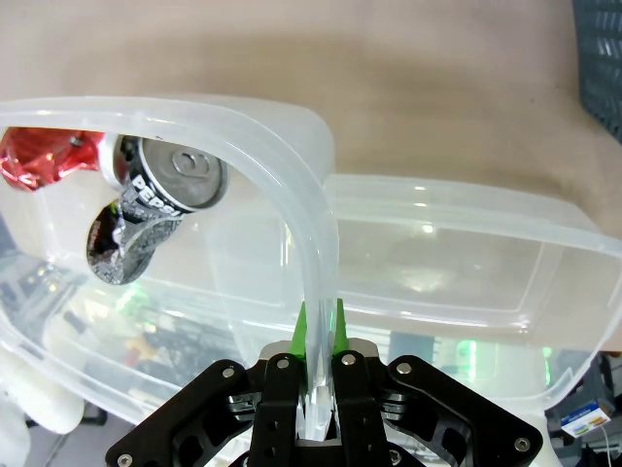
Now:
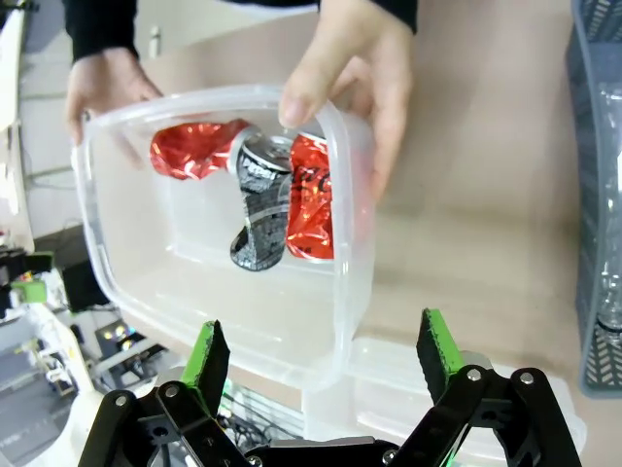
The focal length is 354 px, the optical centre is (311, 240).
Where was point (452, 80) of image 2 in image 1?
out of view
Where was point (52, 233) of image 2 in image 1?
out of view
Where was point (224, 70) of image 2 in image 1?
out of view
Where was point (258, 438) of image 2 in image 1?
[195, 352]
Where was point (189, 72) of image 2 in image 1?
out of view
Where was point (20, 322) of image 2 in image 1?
out of view
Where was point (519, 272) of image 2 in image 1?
[502, 49]
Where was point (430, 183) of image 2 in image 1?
out of view
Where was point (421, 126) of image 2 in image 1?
out of view
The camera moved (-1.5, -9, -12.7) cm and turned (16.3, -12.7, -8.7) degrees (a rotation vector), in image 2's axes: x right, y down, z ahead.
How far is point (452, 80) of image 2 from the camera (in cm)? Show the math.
Match in image 1: out of view, so can't triangulate
Depth ~ 31.0 cm
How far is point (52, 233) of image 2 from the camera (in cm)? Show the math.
Match in image 1: out of view, so can't triangulate
Depth ~ 229.1 cm
